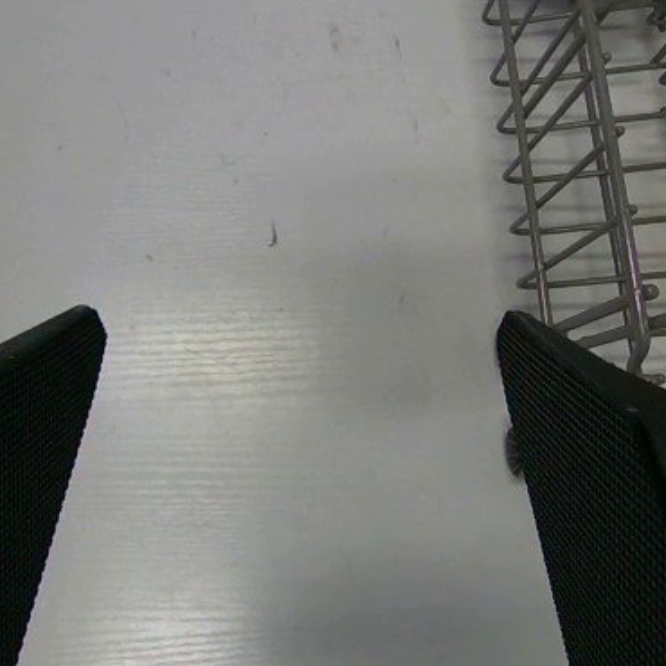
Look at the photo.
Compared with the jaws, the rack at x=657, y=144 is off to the right.
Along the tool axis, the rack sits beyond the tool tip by 23.3 cm.
